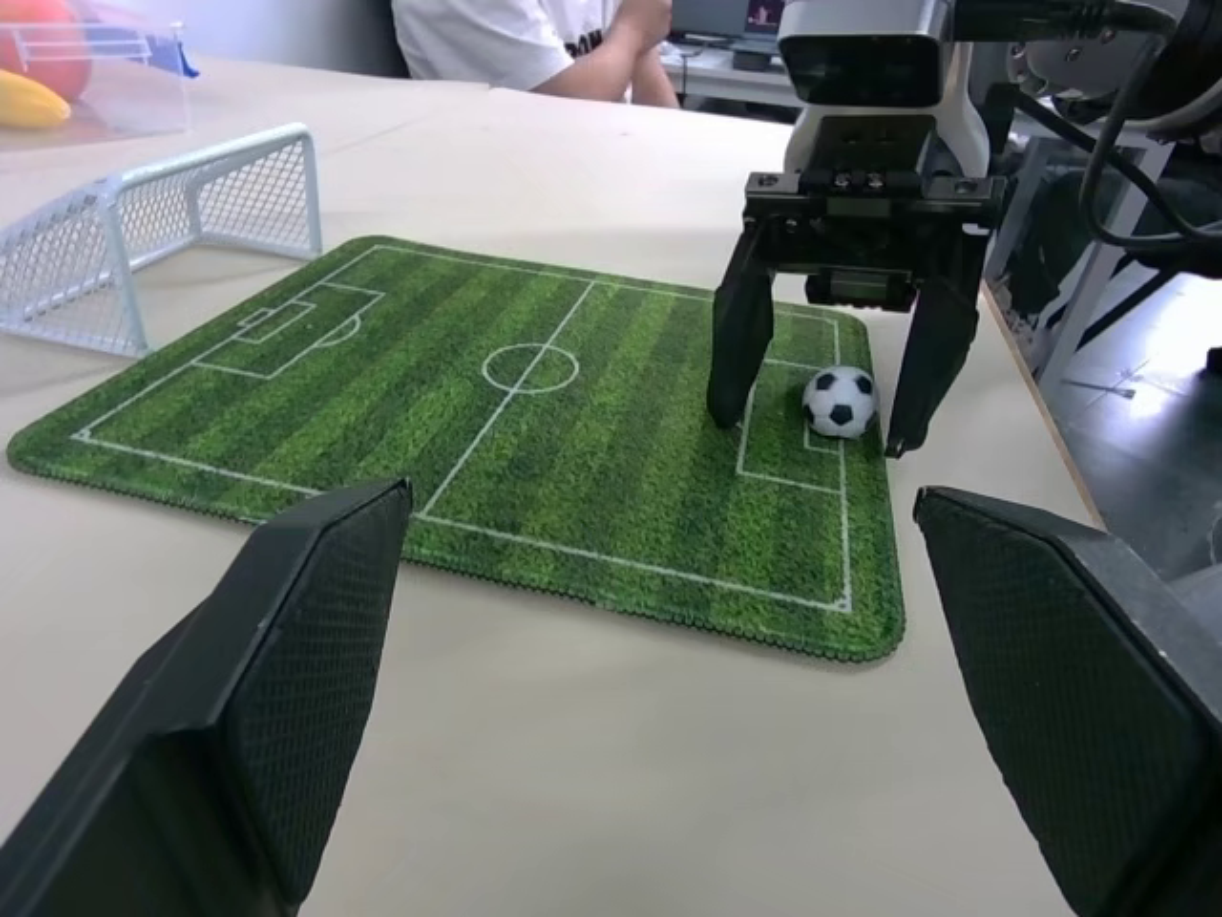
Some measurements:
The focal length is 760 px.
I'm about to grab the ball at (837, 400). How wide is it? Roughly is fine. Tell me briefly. Roughly 2 centimetres.
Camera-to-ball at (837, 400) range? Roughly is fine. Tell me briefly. Depth: 23 centimetres.
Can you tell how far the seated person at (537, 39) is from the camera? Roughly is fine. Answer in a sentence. That's 113 centimetres.
